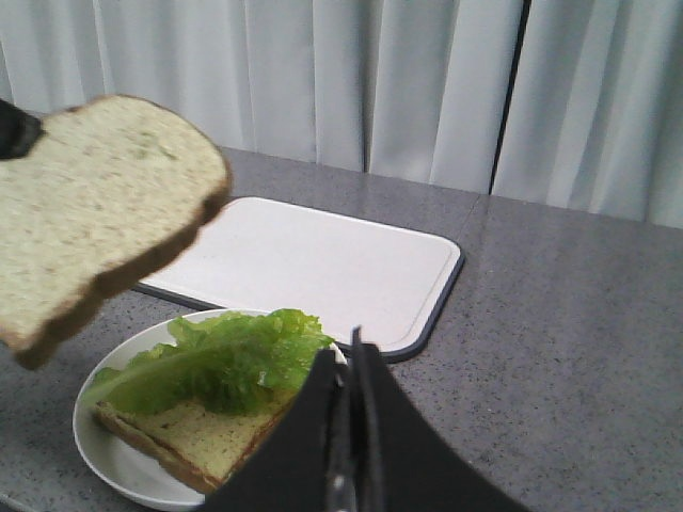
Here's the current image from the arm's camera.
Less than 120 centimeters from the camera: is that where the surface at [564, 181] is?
yes
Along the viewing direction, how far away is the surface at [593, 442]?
Looking through the camera, the surface at [593, 442] is about 36.1 centimeters away.
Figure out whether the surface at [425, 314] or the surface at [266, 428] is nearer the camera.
In the depth comparison of the surface at [266, 428] and the surface at [425, 314], the closer one is the surface at [266, 428].
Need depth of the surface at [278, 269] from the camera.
The camera depth at the surface at [278, 269] is 53.8 centimeters.
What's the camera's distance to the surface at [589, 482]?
The z-distance from the camera to the surface at [589, 482] is 33.1 centimeters.
